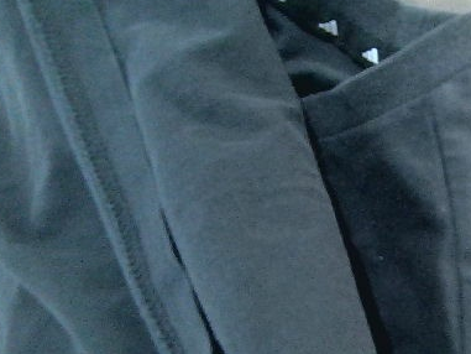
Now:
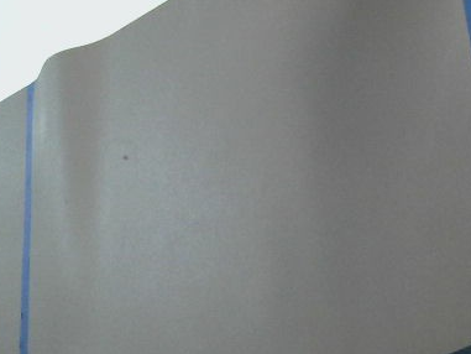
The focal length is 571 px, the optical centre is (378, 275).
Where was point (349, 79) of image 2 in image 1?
out of view
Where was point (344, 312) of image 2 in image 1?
out of view
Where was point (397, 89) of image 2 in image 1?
out of view
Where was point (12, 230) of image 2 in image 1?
out of view
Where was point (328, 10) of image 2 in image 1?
out of view
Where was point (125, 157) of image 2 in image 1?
out of view
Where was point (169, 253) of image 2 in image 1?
out of view
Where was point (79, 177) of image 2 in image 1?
out of view
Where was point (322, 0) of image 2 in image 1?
out of view
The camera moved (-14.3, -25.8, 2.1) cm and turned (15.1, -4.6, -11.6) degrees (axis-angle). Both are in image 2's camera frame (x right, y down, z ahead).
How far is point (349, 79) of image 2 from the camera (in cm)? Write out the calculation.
In image 1: out of view, so can't triangulate
Estimated depth: about 34.7 cm
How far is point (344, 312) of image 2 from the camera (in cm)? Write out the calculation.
In image 1: out of view, so can't triangulate
Estimated depth: about 32.0 cm
